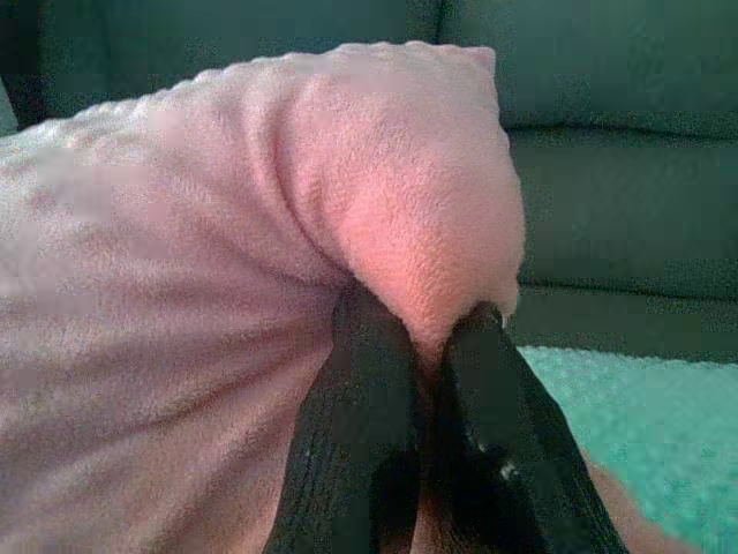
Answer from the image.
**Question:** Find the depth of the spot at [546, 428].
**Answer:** The spot at [546, 428] lies at roughly 0.061 m from the camera.

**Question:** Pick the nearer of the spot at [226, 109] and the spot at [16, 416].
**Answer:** The spot at [226, 109] and the spot at [16, 416] differ in depth, and the closer of them is the spot at [16, 416].

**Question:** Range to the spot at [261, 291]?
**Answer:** The z-distance from the camera to the spot at [261, 291] is 0.097 m.

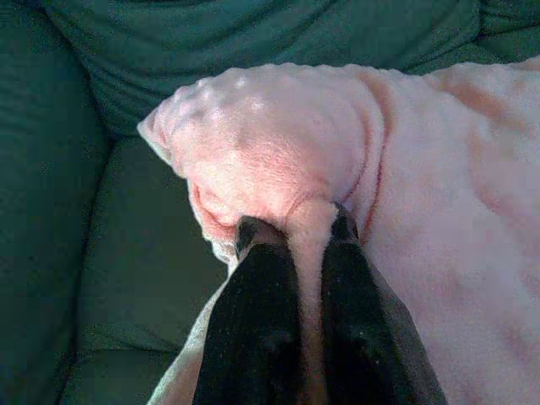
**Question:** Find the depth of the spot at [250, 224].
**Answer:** The spot at [250, 224] lies at roughly 0.085 m from the camera.

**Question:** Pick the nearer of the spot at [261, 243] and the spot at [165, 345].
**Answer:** The spot at [261, 243] and the spot at [165, 345] differ in depth, and the closer of them is the spot at [261, 243].

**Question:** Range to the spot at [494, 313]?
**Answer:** The z-distance from the camera to the spot at [494, 313] is 0.088 m.

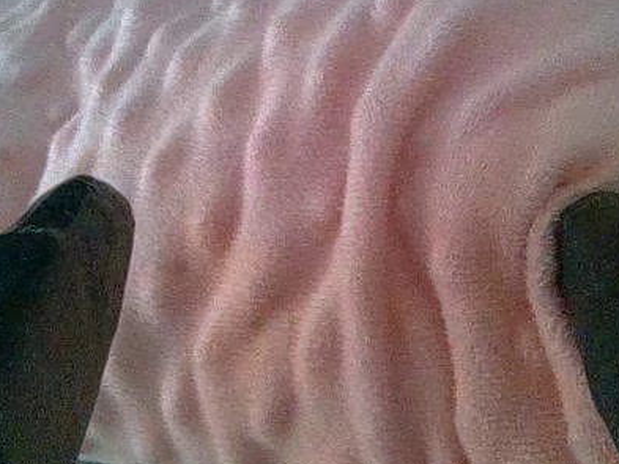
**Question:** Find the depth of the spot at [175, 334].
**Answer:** The spot at [175, 334] lies at roughly 0.130 m from the camera.

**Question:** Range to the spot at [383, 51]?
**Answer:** The z-distance from the camera to the spot at [383, 51] is 0.118 m.

